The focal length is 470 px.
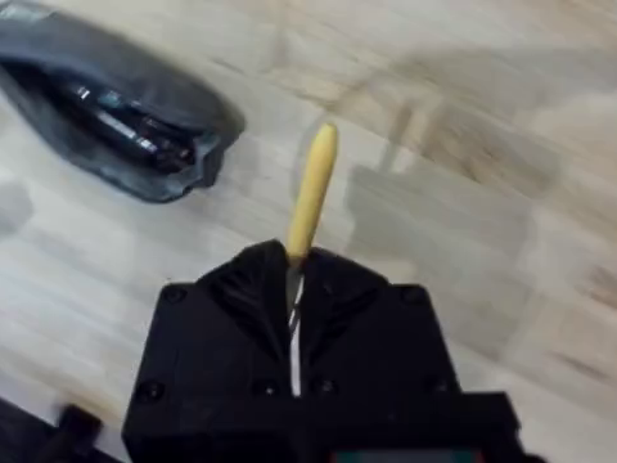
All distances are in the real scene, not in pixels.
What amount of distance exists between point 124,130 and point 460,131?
278mm

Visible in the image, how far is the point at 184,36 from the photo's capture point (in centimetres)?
39.5

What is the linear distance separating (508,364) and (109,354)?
39.5 cm

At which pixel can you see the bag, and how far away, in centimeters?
(94, 109), 38.2 centimeters

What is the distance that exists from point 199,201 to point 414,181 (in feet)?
0.636

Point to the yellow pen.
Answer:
(311, 193)

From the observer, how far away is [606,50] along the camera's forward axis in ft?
1.176

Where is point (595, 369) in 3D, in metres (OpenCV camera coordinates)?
(0.252, 0.122, 0.425)

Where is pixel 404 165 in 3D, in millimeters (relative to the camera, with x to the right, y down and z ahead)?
(81, -56, 400)

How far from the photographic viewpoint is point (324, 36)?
0.381m

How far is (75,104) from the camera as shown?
1.253ft

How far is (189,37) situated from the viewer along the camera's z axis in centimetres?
39.5

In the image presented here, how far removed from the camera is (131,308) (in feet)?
1.553

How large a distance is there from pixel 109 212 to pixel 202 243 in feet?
0.316

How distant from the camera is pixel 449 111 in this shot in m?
0.384

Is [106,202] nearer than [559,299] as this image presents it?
No

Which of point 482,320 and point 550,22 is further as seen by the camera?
point 482,320

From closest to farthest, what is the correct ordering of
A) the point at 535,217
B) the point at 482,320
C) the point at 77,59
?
the point at 77,59, the point at 535,217, the point at 482,320

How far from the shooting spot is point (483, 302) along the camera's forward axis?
1.386 feet
